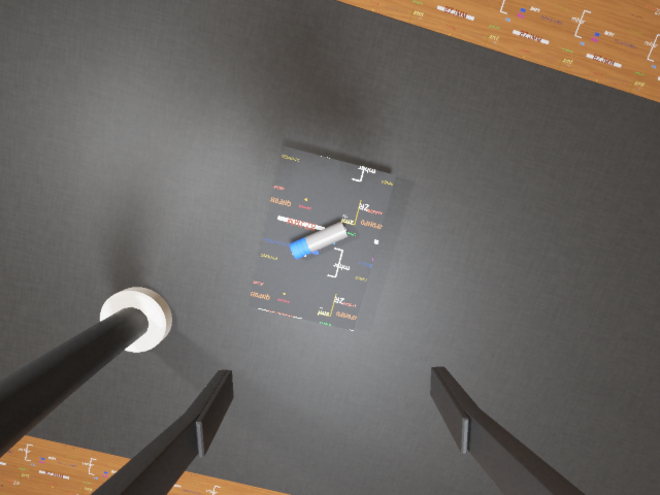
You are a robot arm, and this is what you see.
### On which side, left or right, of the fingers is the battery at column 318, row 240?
left

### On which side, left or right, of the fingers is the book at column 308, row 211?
left

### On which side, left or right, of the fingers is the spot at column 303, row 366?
left

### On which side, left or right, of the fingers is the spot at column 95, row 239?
left

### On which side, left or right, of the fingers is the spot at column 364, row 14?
right

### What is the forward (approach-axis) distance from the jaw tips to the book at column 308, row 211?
25.8 centimeters

